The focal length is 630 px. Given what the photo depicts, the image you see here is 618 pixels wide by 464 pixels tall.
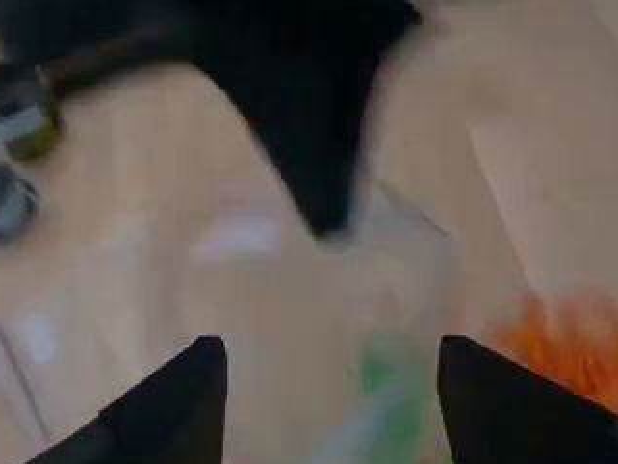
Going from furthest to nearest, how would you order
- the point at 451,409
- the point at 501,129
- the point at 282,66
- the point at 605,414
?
the point at 501,129
the point at 282,66
the point at 451,409
the point at 605,414

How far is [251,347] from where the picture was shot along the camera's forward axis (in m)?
0.45

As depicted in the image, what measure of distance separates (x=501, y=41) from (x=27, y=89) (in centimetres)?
44.9

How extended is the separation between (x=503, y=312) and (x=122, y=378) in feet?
0.92

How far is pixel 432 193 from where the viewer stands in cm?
47.5

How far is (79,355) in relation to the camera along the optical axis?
48.5 centimetres

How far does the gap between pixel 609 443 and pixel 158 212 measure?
49.6cm

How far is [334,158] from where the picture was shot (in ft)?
0.67

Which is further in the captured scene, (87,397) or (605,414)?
(87,397)

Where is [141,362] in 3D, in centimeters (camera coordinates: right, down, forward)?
(-12.8, 10.0, 46.8)

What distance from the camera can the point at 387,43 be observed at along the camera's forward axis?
7.73 inches

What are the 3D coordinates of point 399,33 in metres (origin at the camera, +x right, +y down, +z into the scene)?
(0.028, -0.061, 0.197)

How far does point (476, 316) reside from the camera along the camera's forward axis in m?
0.42

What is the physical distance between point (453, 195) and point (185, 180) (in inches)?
9.01

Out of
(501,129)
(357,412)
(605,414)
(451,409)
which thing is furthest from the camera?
(501,129)

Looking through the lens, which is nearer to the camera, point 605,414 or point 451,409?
point 605,414

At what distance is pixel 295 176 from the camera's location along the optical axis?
21.5 cm

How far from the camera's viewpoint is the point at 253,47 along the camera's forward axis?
0.18 meters

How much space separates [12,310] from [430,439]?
1.194 ft

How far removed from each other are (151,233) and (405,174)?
217mm

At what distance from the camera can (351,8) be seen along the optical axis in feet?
0.62

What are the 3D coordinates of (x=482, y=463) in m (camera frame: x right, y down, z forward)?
(0.025, 0.033, 0.089)
